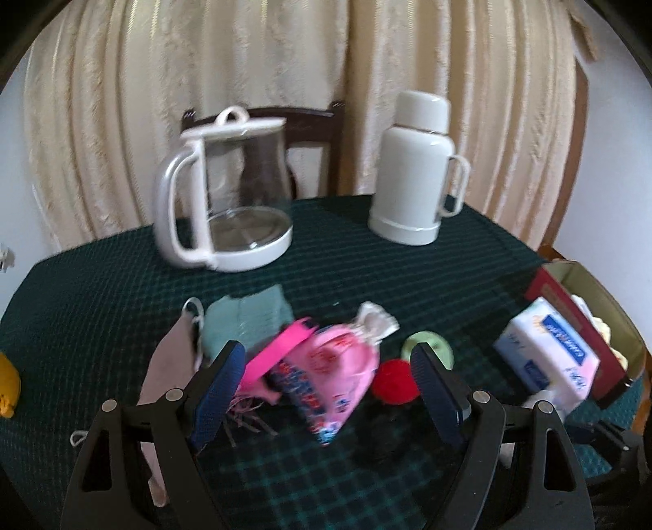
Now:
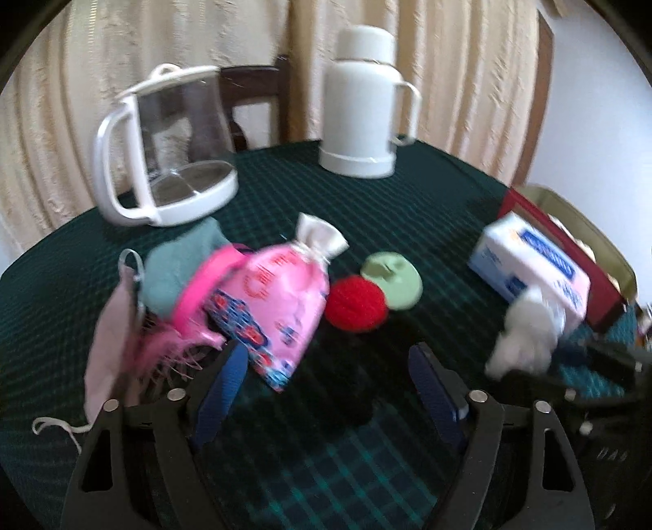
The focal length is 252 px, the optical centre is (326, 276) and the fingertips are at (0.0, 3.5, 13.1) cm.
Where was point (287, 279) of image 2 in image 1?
[347, 360]
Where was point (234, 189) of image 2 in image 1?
[288, 243]
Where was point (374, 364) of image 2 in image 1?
[406, 432]
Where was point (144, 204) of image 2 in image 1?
[202, 247]
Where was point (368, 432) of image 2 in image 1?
[394, 483]
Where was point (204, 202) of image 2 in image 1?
[261, 254]
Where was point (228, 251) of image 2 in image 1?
[296, 327]
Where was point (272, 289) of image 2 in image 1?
[334, 367]
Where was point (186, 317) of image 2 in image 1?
[251, 378]
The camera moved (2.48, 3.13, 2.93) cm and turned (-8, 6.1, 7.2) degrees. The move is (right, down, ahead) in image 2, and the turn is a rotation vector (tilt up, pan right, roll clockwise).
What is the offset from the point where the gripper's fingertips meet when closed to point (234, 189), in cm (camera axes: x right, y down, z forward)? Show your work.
Match in image 1: (288, 243)
Lens distortion: too large to triangulate
Estimated depth ≈ 31.1 cm
Right of the camera ≈ -12.5 cm
Down from the camera ≈ -11.7 cm
From the fingertips = (right, down, depth) - fingertips = (-12.5, -11.7, 31.1) - (0.0, 3.5, 13.1) = (-12.5, -15.2, 18.0) cm
Between the fingers? no
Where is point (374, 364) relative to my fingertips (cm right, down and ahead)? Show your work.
Match in image 1: (406, 432)
Lens distortion: too large to triangulate
Estimated depth ≈ 15.7 cm
Right of the camera ≈ 3.1 cm
Down from the camera ≈ 5.8 cm
From the fingertips = (right, down, depth) - fingertips = (3.1, 5.8, 15.7) - (0.0, 3.5, 13.1) = (3.1, 2.3, 2.6) cm
Between the fingers? no
